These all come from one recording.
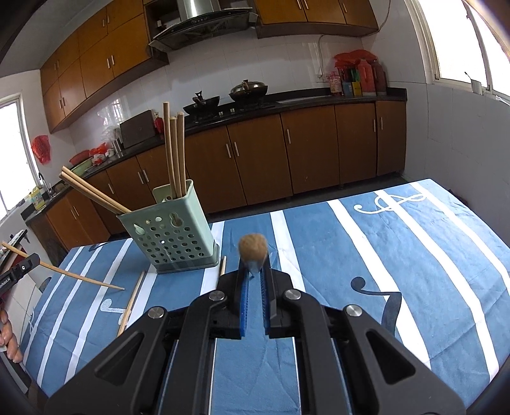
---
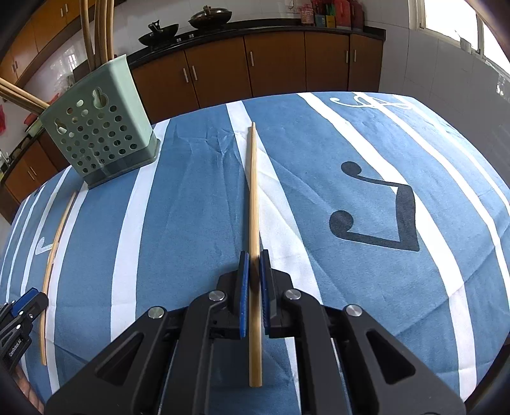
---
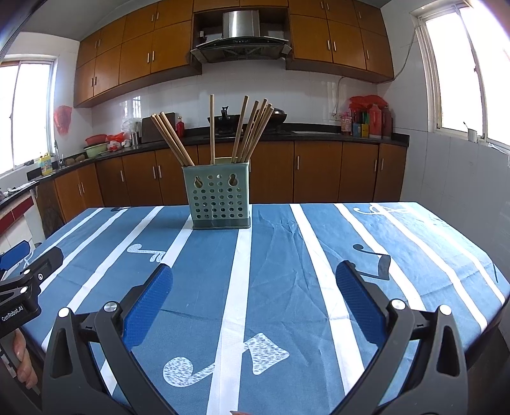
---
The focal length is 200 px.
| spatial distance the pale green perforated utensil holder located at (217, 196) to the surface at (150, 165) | 4.8ft. |
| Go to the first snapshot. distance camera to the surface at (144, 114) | 5.4ft. |
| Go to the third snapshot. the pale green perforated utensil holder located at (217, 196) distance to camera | 1.3ft. |
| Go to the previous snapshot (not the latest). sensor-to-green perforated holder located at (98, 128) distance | 0.5ft. |
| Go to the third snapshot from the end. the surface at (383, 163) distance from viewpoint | 4.9ft. |
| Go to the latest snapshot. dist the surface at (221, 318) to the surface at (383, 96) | 8.4ft. |
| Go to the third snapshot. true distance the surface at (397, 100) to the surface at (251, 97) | 5.2ft. |
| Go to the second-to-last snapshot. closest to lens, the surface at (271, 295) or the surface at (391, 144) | The surface at (271, 295). |
